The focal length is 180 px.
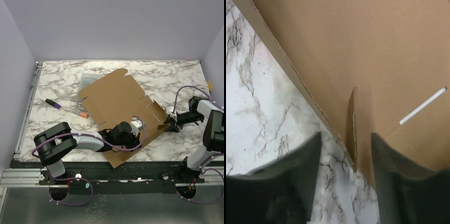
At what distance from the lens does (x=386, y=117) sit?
17.6 cm

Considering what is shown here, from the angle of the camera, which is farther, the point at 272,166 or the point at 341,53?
the point at 341,53

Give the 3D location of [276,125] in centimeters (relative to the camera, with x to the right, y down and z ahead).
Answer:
(-6.0, 1.3, 18.6)

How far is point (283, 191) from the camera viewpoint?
70 millimetres

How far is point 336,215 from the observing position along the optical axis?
0.584 ft

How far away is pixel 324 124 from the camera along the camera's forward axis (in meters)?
0.18

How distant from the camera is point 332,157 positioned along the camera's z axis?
7.14 inches

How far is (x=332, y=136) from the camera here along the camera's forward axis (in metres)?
0.18

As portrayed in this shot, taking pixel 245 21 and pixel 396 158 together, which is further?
pixel 245 21

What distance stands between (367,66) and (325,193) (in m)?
0.13

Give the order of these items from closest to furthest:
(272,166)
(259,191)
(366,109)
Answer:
(259,191) < (272,166) < (366,109)

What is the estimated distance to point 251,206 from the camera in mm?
56

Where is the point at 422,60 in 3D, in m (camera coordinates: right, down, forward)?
(0.085, -0.052, 0.178)

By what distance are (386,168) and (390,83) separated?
0.11m

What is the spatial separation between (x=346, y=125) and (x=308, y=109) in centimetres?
4.1

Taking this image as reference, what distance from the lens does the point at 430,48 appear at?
17.8 centimetres

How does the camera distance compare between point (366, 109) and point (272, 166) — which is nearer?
point (272, 166)

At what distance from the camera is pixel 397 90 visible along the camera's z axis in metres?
0.18

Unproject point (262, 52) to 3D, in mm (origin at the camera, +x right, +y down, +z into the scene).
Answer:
(-76, -59, 191)

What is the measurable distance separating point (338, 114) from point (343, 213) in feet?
0.32

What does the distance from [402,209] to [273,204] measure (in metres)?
0.04

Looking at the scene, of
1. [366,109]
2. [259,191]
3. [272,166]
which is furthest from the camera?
[366,109]

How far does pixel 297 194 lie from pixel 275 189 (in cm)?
2.6
